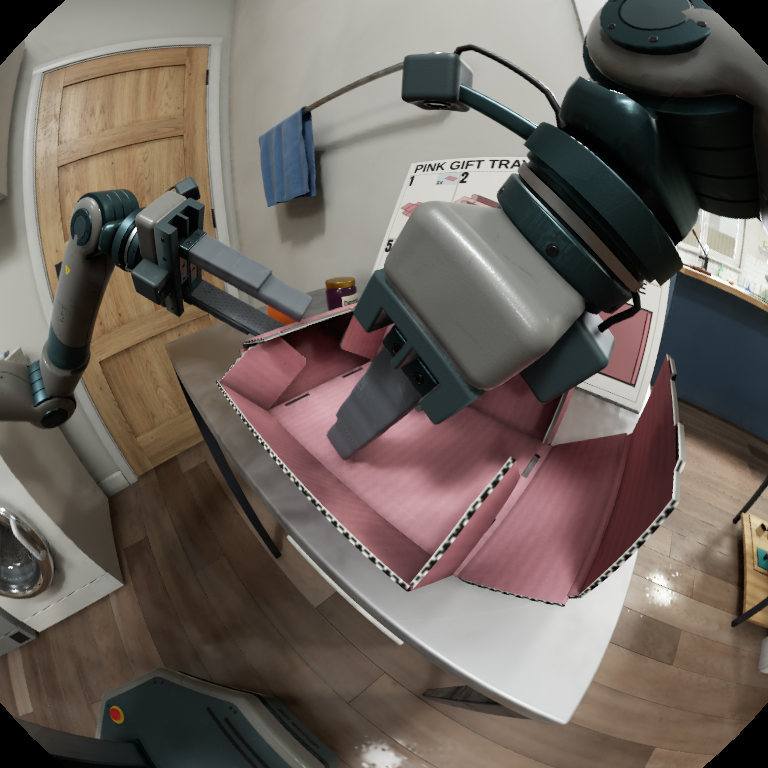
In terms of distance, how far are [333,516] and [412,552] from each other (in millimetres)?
47

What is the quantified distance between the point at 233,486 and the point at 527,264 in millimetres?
774

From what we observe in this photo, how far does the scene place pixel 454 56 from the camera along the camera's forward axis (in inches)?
2.41

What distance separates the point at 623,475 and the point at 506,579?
0.085 metres

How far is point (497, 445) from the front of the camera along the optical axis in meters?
0.217

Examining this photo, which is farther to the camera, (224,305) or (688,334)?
(688,334)

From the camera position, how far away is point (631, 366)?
0.238 meters

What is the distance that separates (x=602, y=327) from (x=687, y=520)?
1520mm

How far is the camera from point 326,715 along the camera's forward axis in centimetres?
42.1

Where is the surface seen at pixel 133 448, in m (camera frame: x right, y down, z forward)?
(-1.209, 0.311, 1.074)

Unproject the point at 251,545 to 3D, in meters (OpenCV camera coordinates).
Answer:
(-0.474, 0.578, 0.896)

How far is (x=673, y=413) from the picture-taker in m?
0.077

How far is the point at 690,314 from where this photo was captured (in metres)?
1.219

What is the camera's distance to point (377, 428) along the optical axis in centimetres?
14.3

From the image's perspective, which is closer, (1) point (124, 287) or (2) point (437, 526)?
(2) point (437, 526)

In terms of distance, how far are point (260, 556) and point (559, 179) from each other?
1139 millimetres

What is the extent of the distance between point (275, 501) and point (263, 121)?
1195 mm

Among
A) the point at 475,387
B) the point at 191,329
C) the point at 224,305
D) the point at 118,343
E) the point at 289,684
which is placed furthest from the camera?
the point at 191,329

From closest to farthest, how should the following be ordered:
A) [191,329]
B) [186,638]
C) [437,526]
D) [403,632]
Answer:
1. [403,632]
2. [437,526]
3. [186,638]
4. [191,329]

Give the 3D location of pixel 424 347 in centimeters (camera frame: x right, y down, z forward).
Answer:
(1.1, -1.0, 8.0)

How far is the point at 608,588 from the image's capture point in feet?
0.355

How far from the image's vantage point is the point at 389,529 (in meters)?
0.150

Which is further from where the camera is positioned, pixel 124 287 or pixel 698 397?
pixel 698 397
